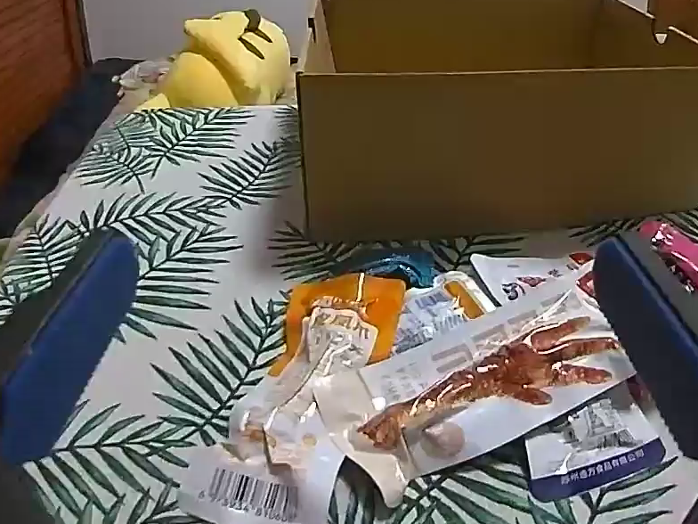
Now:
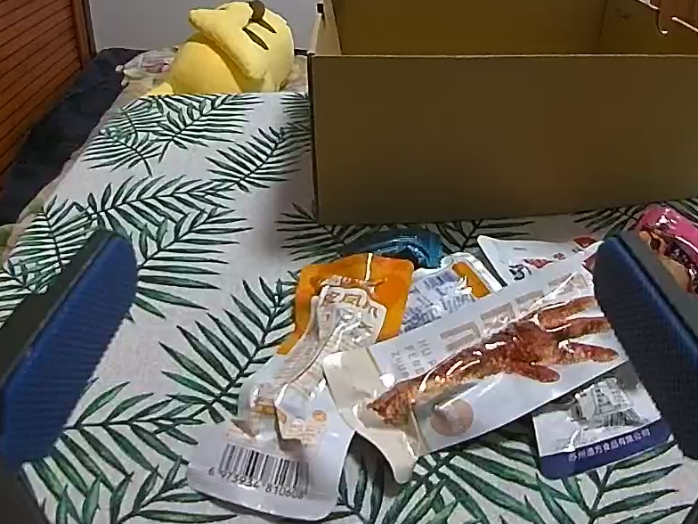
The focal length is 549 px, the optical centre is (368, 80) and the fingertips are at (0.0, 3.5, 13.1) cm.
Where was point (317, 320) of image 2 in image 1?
[307, 342]
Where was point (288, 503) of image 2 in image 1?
out of view
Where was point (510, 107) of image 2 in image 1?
[503, 125]
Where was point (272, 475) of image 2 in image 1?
[262, 499]
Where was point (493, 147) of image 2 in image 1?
[486, 165]
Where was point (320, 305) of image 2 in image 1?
[310, 327]
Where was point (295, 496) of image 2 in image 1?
[284, 520]
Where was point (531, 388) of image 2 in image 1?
[524, 410]
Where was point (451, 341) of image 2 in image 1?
[443, 364]
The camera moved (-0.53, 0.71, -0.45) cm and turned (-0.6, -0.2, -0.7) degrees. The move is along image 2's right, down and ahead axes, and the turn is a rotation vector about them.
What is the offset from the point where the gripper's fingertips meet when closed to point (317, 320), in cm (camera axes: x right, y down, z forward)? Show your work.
Match in image 1: (307, 342)
Lens distortion: too large to triangulate
Estimated depth ~ 26.1 cm
Right of the camera ~ -2.6 cm
Down from the camera ~ 12.3 cm
From the fingertips = (right, down, depth) - fingertips = (-2.6, 12.3, 26.1) - (0.0, 3.5, 13.1) = (-2.6, 8.8, 13.0) cm
Between the fingers? no
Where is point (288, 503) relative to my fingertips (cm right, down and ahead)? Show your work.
Match in image 1: out of view, so can't triangulate
Estimated depth ~ 16.7 cm
Right of the camera ~ -3.2 cm
Down from the camera ~ 16.7 cm
From the fingertips = (right, down, depth) - fingertips = (-3.2, 16.7, 16.7) - (0.0, 3.5, 13.1) = (-3.2, 13.2, 3.6) cm
Between the fingers? no
